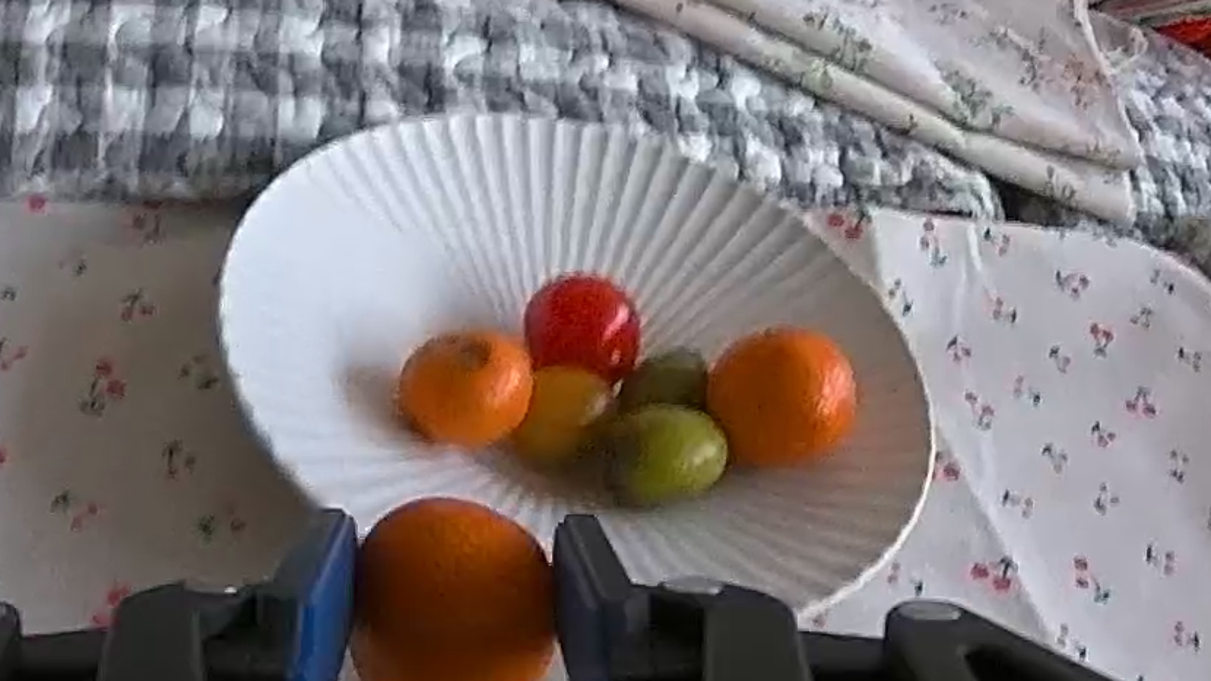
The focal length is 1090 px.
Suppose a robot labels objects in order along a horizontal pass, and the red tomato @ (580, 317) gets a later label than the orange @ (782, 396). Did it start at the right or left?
right
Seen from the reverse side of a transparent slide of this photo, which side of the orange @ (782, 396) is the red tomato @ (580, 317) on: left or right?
right
